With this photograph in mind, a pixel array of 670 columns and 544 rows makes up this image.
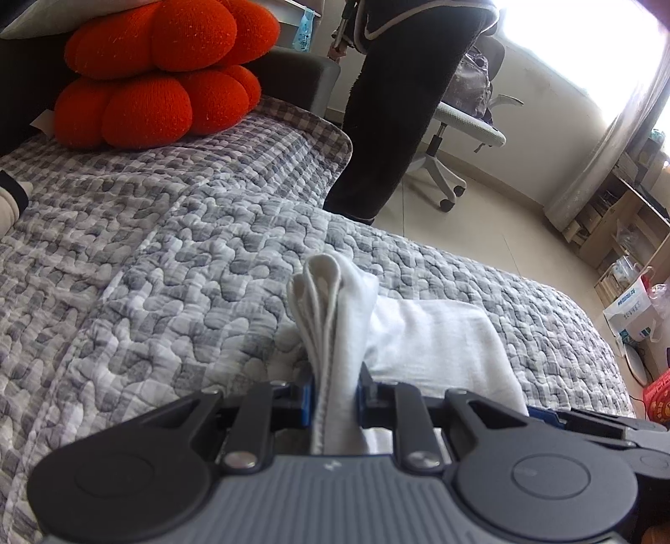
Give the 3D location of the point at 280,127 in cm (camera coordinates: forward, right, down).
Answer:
(51.6, -9.5, -30.9)

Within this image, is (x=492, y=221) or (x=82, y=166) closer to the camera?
(x=82, y=166)

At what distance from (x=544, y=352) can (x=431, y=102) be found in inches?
27.87

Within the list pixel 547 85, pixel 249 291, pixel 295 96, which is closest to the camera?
pixel 249 291

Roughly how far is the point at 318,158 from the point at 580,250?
2.162 meters

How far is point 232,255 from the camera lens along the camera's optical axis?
231mm

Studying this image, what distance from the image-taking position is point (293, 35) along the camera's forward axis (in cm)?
120.5

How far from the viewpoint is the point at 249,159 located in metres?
0.400

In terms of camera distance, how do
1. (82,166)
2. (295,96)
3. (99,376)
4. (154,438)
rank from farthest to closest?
(295,96) → (82,166) → (99,376) → (154,438)

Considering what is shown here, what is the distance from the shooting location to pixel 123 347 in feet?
0.517

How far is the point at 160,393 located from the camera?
5.76 inches

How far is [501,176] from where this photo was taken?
1.892 meters

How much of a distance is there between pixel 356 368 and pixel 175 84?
0.437 meters

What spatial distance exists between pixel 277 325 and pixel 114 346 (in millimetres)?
107

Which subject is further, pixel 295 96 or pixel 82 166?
pixel 295 96

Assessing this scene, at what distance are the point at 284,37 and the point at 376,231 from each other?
1653 mm

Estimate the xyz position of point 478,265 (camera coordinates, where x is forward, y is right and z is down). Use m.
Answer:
(0.358, 0.181, -0.036)

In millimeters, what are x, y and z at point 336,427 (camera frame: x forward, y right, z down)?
(114, 2, 51)

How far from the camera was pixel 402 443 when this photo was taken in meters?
0.067

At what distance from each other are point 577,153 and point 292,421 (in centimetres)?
256.5

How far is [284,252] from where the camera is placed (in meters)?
0.247

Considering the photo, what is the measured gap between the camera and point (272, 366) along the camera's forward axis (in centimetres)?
18.1

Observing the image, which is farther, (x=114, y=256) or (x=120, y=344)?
(x=114, y=256)
